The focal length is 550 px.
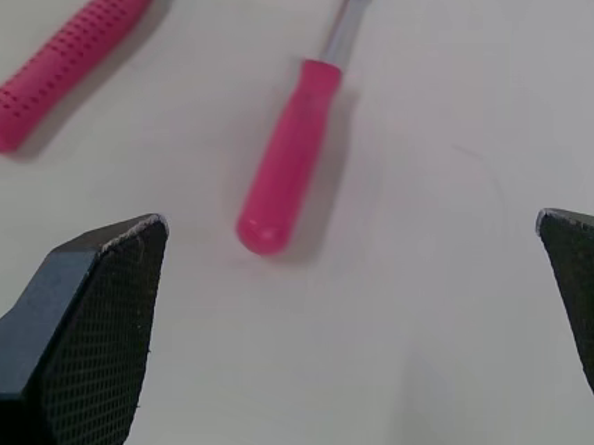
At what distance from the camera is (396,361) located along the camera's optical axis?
0.589ft

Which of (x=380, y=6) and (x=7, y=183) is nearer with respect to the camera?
(x=7, y=183)

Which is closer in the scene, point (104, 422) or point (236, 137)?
point (104, 422)

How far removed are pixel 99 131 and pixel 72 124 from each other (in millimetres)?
11

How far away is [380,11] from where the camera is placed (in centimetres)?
25.1

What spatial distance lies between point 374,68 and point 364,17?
30 millimetres

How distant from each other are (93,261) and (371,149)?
162 mm

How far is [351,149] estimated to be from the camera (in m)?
0.219

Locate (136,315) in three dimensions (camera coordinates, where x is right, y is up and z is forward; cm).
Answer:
(-2.5, -1.4, 8.5)

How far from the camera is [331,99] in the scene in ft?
0.726

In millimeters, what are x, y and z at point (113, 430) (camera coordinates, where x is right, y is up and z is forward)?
(-25, -28, 75)

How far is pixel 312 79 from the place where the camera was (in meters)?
0.217

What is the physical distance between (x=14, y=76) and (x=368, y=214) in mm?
148

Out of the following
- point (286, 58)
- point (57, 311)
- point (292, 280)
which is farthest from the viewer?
point (286, 58)

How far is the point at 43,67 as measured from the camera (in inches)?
8.32

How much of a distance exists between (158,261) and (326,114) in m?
0.133

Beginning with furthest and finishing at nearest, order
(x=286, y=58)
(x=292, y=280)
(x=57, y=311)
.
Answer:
(x=286, y=58) → (x=292, y=280) → (x=57, y=311)

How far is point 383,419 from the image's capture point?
170 mm

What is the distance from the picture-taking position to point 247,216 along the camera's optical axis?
18.9 cm

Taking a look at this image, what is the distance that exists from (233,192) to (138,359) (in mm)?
127

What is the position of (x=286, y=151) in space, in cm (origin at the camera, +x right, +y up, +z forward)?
(-0.4, 2.6, 20.0)

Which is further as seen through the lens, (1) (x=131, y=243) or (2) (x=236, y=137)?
(2) (x=236, y=137)

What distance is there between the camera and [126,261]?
8.1 centimetres
